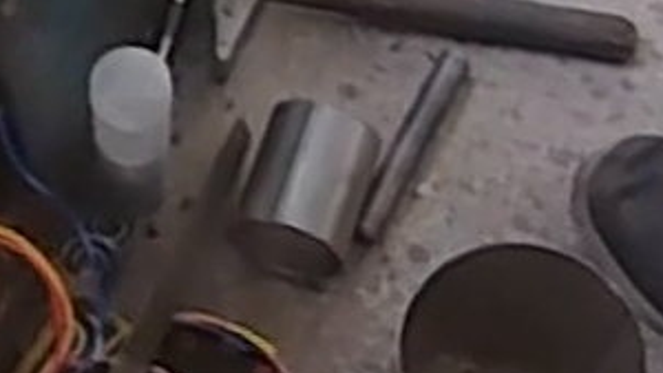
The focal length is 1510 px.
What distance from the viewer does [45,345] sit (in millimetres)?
833

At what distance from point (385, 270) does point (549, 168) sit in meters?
0.127

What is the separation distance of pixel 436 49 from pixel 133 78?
0.242 meters

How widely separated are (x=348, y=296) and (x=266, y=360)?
0.087 m

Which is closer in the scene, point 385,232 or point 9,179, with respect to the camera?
point 9,179

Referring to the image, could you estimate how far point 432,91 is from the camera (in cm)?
94.3

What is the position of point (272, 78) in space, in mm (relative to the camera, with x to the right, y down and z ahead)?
(-37, -69, 959)

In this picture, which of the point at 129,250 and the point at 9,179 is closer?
the point at 9,179

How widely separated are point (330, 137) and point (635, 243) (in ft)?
0.616

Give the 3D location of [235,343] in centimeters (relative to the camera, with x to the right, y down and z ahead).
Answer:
(-5.3, 8.6, 82.9)

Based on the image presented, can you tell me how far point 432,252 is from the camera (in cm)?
92.4

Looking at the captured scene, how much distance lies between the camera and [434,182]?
3.097 ft

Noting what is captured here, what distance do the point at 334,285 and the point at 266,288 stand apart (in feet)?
0.136

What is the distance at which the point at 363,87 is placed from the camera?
96.6cm

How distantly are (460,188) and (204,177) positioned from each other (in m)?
0.160

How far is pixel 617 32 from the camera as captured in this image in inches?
38.57

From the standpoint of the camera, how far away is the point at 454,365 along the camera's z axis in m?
0.885

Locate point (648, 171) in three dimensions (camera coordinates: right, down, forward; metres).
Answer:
(0.189, -0.009, 0.898)

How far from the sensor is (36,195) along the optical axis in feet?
2.609

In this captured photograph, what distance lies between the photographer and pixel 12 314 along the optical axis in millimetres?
845
